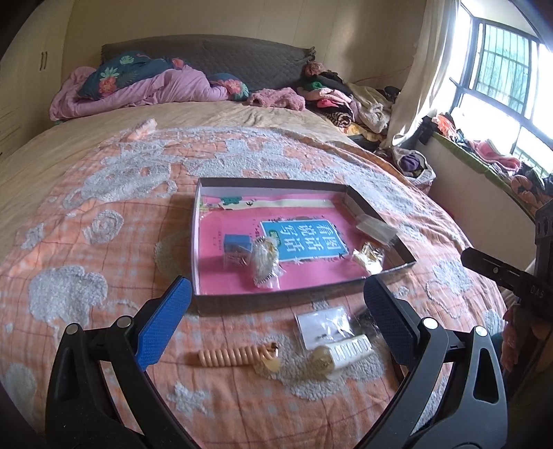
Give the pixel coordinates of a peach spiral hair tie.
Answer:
[232, 357]

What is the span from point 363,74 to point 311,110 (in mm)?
1037

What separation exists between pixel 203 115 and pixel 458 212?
6.133 feet

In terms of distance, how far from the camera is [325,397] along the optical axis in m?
0.149

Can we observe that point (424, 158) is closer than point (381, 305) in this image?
No

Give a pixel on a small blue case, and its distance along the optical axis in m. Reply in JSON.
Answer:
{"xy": [237, 244], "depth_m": 0.225}

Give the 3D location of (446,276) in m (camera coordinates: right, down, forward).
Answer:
(0.333, 0.109, 0.307)

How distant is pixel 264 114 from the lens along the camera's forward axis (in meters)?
1.085

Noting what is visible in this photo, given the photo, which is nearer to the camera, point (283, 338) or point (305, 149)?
point (283, 338)

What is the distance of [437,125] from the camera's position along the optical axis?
1394 mm

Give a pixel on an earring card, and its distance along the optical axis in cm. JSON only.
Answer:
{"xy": [325, 326], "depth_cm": 20.6}

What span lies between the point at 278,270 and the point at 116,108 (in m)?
1.480

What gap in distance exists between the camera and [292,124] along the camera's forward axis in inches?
39.12

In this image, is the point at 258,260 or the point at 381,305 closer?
the point at 381,305

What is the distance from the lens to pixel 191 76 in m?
1.099

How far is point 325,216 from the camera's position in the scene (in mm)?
380

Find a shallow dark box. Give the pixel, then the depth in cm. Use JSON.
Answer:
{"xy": [270, 182], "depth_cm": 38.2}

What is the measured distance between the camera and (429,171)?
1298 millimetres

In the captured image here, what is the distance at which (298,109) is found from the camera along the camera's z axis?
53.43 inches

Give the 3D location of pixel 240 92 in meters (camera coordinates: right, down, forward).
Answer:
(-0.253, -0.906, 1.297)

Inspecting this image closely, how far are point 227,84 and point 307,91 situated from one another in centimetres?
74.4
